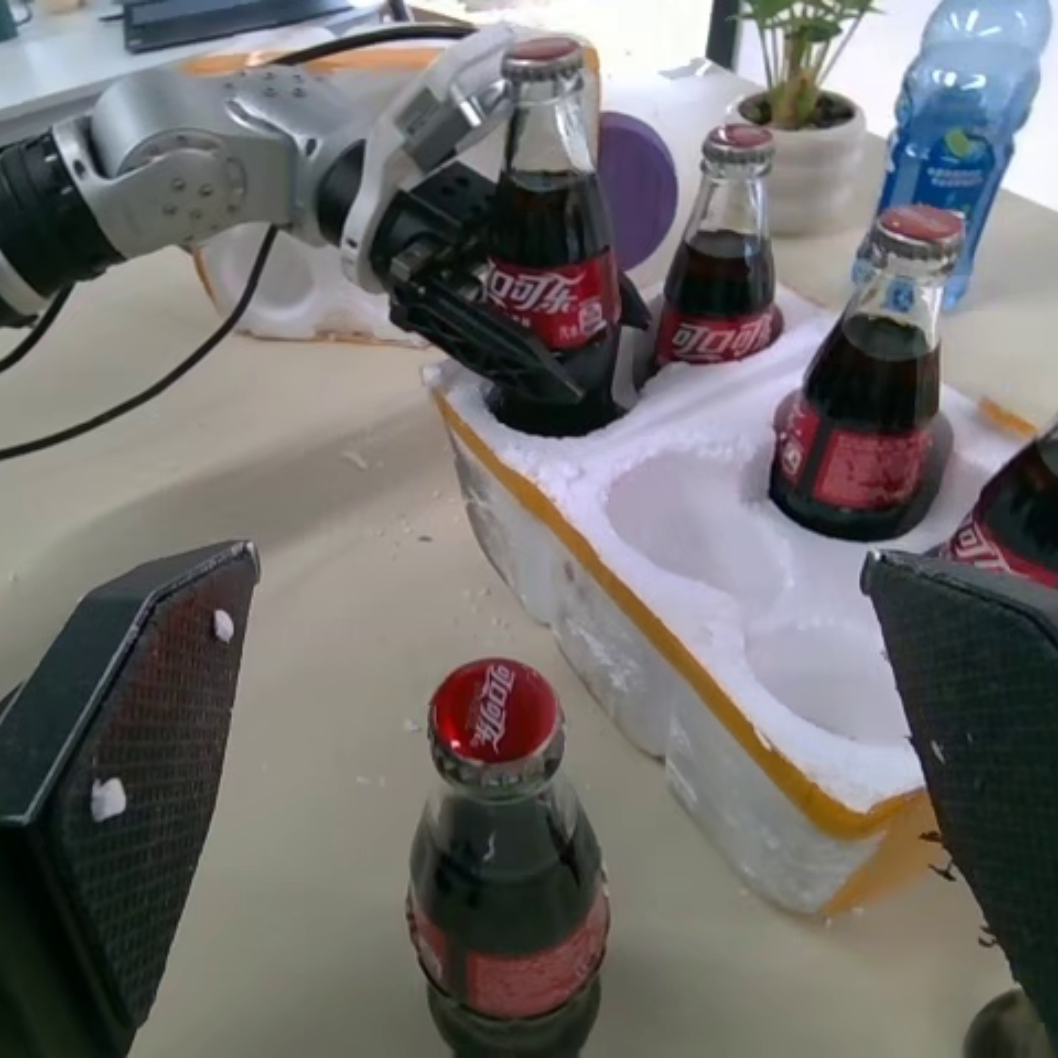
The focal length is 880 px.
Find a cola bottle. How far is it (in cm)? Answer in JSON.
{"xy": [547, 223], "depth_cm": 30.8}
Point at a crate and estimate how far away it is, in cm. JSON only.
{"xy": [710, 662], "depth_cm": 26.5}
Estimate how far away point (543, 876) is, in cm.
20.6
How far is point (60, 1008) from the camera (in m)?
0.06
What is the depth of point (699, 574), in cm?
31.9
